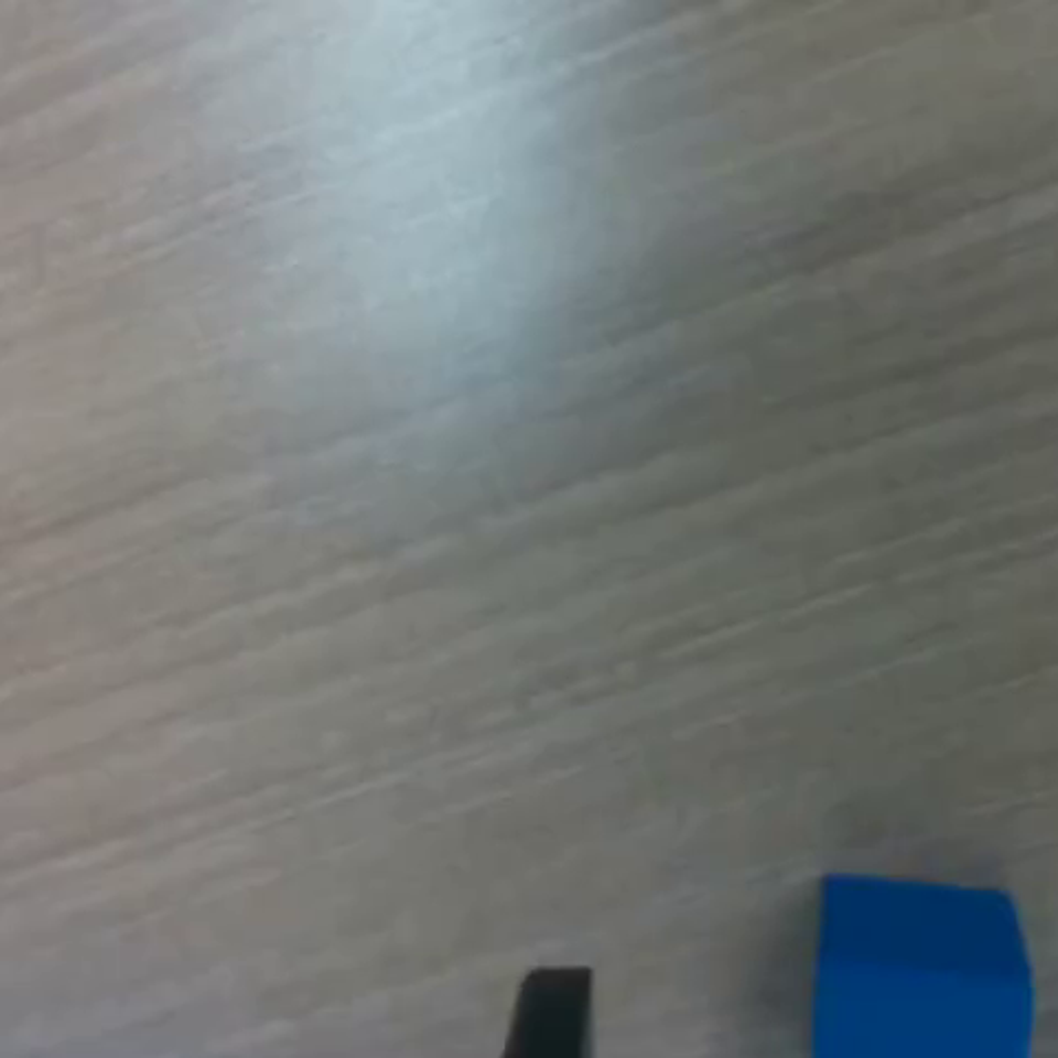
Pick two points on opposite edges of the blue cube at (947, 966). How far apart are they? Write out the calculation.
Physical size ≈ 2.5 cm
Edges: (818, 966), (1028, 966)
Apparent size = 1028 − 818 = 210 px
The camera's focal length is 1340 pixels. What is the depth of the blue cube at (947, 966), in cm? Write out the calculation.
Distance from the camera = focal length × physical size ÷ apparent size = 1340 × 2.5 ÷ 210 = 16.0 cm
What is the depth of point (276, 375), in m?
0.19
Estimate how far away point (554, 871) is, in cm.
19.3
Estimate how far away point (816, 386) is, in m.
0.18
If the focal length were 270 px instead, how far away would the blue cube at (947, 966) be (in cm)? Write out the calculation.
Distance from the camera = focal length × physical size ÷ apparent size = 270 × 2.5 ÷ 210 = 3.2 cm
